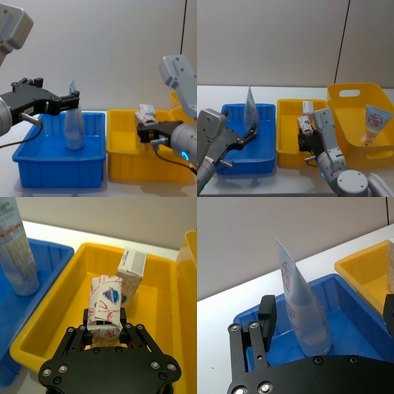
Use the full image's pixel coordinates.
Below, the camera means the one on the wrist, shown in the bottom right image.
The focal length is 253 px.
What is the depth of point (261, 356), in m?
0.14
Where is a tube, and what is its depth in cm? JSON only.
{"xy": [302, 307], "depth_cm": 27.4}
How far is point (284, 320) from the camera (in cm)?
40.2
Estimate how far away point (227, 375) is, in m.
0.38
